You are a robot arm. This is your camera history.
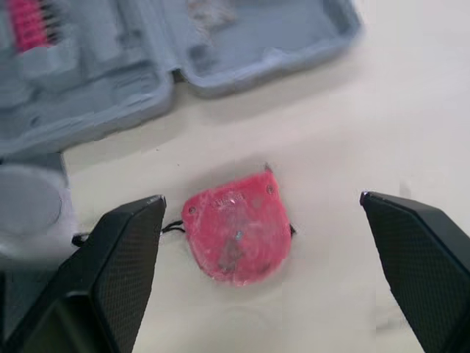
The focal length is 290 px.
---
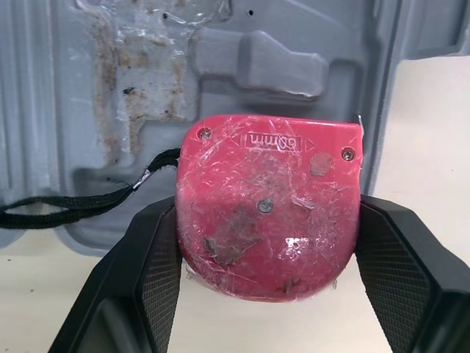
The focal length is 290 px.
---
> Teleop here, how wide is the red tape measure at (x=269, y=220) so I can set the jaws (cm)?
6 centimetres.
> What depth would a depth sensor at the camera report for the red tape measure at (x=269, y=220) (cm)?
8 centimetres.
